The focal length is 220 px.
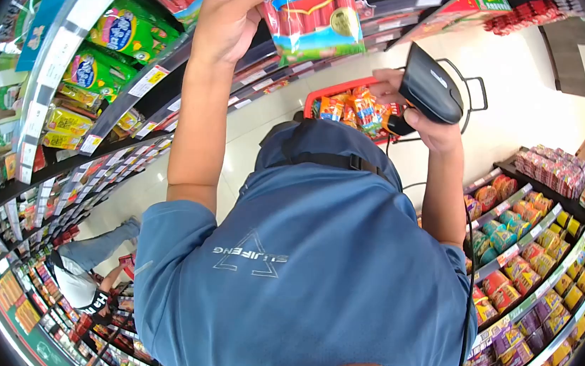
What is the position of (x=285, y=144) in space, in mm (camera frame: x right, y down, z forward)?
(-12, -69, 389)

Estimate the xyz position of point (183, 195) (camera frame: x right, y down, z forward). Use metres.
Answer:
(-0.165, 0.020, 0.299)

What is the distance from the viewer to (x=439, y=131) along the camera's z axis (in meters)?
0.21

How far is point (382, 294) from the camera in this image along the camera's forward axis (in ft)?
0.58

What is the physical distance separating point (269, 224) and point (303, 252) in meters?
0.04

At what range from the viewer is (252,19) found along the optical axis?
0.640 ft

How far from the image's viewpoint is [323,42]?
188 millimetres

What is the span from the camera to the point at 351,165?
322 millimetres

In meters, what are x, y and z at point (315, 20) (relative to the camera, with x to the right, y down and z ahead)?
(0.023, -0.163, 0.173)

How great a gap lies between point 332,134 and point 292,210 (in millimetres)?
200

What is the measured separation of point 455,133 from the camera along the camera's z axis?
0.693 feet

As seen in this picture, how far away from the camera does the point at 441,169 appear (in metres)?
0.28

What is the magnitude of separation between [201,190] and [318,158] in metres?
0.19

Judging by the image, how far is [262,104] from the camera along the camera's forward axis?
3.914 feet

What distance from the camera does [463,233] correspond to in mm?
302

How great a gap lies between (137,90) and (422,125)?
19.70 inches

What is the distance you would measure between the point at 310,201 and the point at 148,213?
21.5 centimetres
